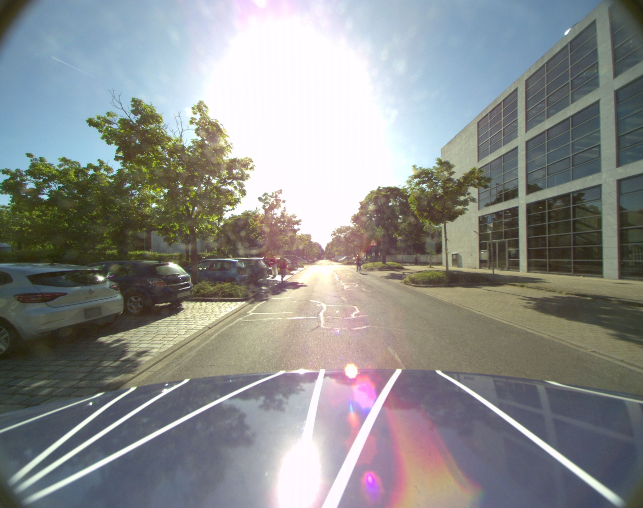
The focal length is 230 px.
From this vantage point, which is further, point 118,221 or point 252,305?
point 118,221

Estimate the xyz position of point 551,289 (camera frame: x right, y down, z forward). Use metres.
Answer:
(9.80, 1.43, 9.67)

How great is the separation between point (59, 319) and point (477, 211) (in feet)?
92.2

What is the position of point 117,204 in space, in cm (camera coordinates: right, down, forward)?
(-1257, -319, 1384)

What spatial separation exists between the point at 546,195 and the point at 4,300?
79.9 ft

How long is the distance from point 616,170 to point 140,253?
4301cm

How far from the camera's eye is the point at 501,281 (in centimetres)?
1271

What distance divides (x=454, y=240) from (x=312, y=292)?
23.1 m

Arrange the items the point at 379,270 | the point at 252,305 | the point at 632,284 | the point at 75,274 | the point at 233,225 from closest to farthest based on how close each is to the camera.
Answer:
1. the point at 75,274
2. the point at 252,305
3. the point at 632,284
4. the point at 379,270
5. the point at 233,225

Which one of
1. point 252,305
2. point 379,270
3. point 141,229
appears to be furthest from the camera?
point 379,270

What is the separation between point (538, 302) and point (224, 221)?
117 feet

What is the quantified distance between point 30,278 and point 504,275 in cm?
2248

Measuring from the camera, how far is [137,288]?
588cm

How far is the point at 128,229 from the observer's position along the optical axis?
1574 centimetres

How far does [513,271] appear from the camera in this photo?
18491 millimetres

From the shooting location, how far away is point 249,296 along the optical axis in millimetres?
8688

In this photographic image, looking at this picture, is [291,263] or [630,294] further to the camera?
[291,263]

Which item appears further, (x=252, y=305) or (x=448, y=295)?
(x=448, y=295)

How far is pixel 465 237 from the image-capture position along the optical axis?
24609 millimetres

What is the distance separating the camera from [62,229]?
2841 cm

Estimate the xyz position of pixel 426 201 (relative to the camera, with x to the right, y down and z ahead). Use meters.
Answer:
(5.83, -3.09, 12.66)

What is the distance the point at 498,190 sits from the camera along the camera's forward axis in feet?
81.2

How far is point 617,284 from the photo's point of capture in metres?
11.0
